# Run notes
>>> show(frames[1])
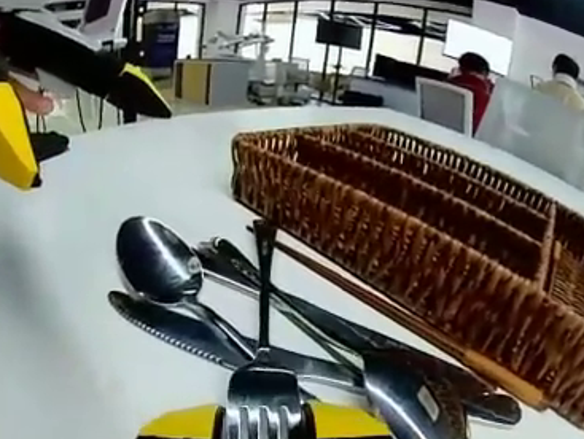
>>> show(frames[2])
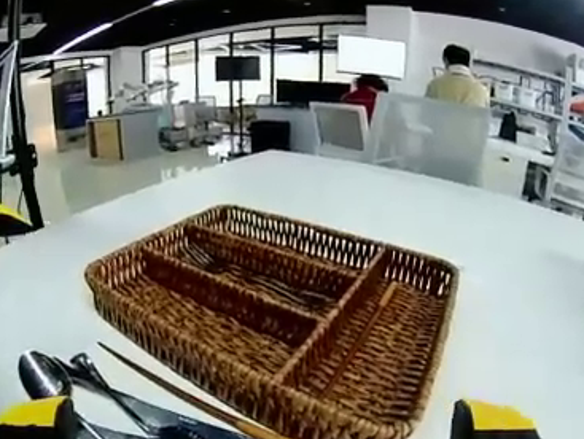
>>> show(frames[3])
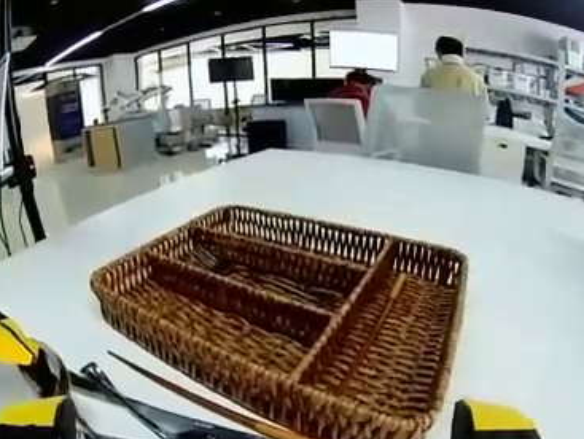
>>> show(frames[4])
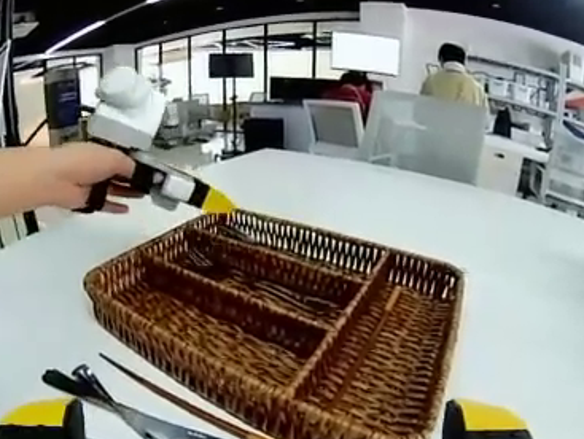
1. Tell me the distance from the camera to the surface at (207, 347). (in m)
0.288 m
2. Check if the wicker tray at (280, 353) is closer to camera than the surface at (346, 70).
yep
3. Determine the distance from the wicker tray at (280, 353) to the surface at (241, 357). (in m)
0.036 m
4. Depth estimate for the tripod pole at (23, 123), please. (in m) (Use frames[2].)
0.607 m
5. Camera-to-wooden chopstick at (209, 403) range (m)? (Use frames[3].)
0.227 m
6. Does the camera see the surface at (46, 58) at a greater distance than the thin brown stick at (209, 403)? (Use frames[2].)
yep
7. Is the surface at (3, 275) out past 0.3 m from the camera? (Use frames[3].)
yep
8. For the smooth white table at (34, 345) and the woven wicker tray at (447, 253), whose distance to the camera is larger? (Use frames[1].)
the woven wicker tray
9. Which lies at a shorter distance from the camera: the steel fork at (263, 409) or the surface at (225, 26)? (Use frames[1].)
the steel fork at (263, 409)
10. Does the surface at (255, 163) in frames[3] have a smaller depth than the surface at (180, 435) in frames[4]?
nope
